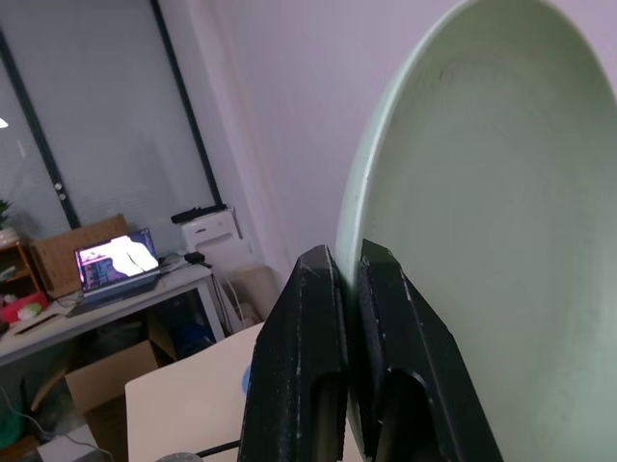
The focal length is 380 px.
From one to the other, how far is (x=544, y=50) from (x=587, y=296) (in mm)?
107

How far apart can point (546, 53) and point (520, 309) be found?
0.100 meters

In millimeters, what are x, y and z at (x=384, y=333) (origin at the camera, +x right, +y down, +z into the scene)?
(14, 18, 65)

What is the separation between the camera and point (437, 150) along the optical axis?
0.415 feet

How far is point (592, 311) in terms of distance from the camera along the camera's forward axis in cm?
16.6

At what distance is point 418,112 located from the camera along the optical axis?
11.6cm

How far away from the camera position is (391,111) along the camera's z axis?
82mm

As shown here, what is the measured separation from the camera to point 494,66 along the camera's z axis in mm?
132

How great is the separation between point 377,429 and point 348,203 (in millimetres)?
44

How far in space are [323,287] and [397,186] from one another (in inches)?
2.22

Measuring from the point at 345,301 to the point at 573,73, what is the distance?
14.0cm

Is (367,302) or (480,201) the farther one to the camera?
(480,201)

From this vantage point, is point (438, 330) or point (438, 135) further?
point (438, 135)

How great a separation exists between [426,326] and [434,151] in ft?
0.250

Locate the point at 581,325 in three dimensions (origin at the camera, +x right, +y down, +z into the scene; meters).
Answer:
(0.122, 0.042, 0.166)

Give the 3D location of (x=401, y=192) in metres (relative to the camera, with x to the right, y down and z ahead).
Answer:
(0.030, -0.012, 0.116)

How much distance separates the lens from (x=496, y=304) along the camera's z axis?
15.1cm

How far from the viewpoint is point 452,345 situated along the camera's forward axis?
0.212 feet

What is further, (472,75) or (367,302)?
(472,75)

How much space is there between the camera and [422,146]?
0.399 feet

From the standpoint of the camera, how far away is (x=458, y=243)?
0.440 ft
